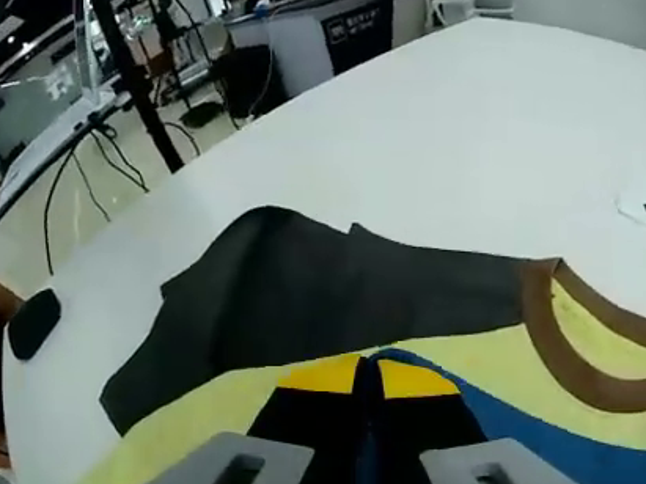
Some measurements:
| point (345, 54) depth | 175.9 cm |
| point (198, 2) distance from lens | 458.0 cm |
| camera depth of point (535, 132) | 27.8 cm |
